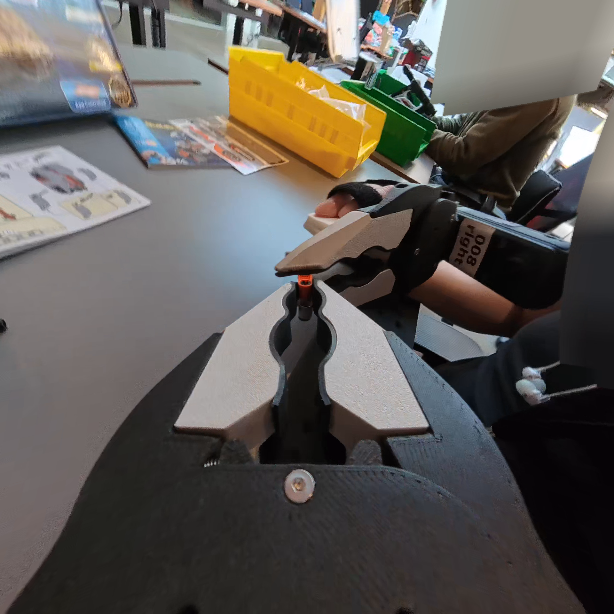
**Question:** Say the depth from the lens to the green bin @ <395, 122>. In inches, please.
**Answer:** About 27.9in from the camera.

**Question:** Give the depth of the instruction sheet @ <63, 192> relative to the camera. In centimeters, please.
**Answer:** The instruction sheet @ <63, 192> sits about 25.5cm away.

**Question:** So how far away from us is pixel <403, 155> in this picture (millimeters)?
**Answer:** Estimated at 751mm.

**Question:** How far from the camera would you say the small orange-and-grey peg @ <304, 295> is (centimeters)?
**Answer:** 13.7cm, roughly.

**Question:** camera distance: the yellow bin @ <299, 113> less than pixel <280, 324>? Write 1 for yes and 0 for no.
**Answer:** 0

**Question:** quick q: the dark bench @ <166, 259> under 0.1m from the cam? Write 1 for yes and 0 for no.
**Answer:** 0

